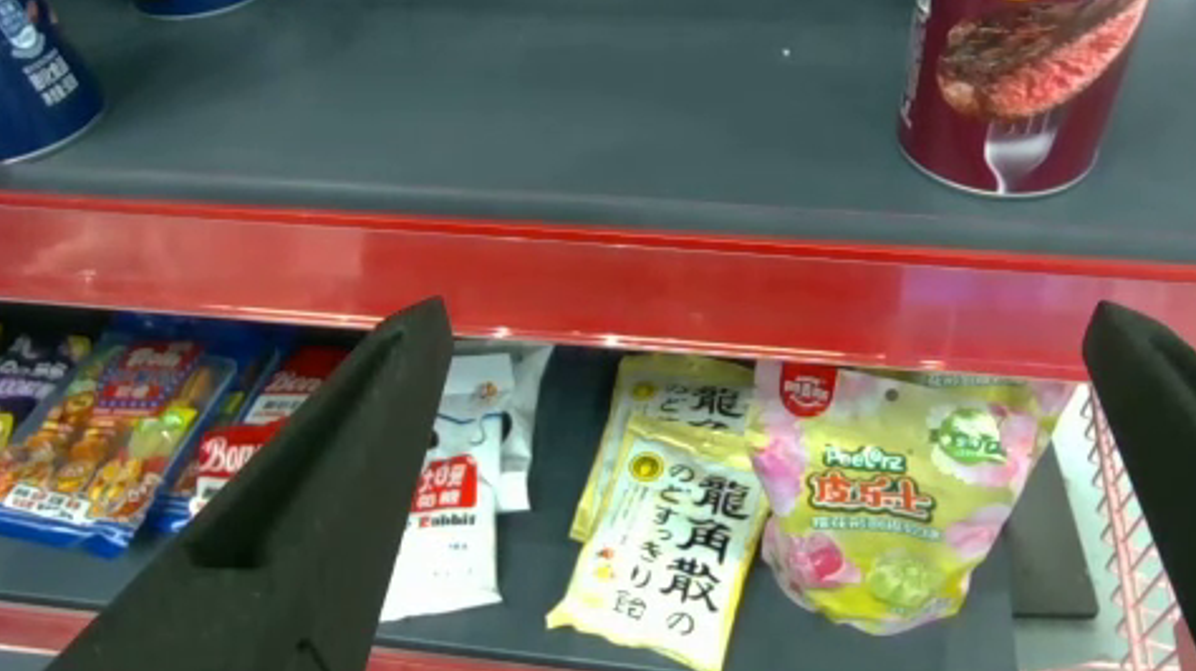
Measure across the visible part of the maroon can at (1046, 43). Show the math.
Physical span ≈ 5.9 cm
Edge pixels: (915, 29), (1126, 53)
Span in the image = √((1126 - 915)² + (53 - 29)²) = 212 px
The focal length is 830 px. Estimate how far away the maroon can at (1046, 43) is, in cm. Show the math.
Distance from the camera = focal length · physical span / span in the image = 830 · 5.9 / 212 = 23.1 cm
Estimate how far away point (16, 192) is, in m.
0.293
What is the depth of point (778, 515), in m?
0.556
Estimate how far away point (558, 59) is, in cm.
33.9
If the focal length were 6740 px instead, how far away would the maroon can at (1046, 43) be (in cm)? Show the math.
Distance from the camera = focal length · physical span / span in the image = 6740 · 5.9 / 212 = 187.6 cm
